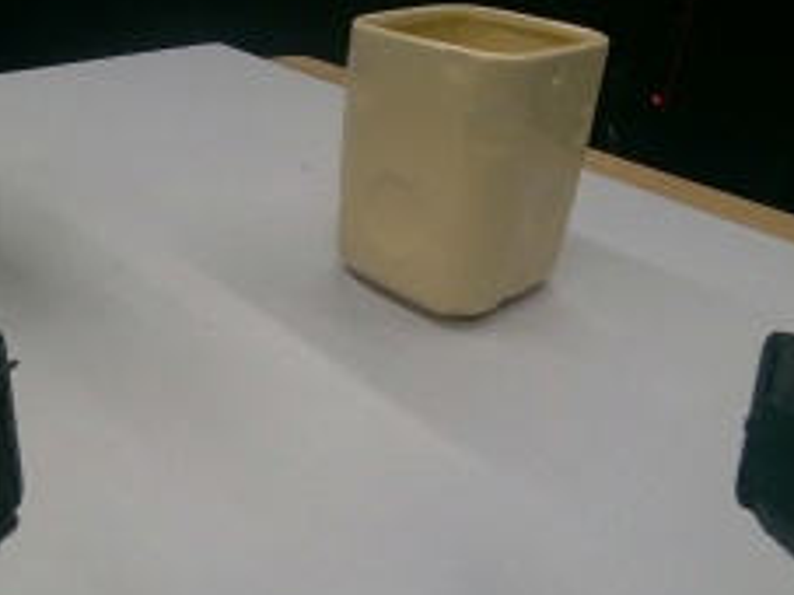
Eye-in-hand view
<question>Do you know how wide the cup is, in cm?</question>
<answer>Just about 9.5 cm.</answer>
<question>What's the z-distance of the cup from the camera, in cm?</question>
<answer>Somewhere near 26.0 cm.</answer>
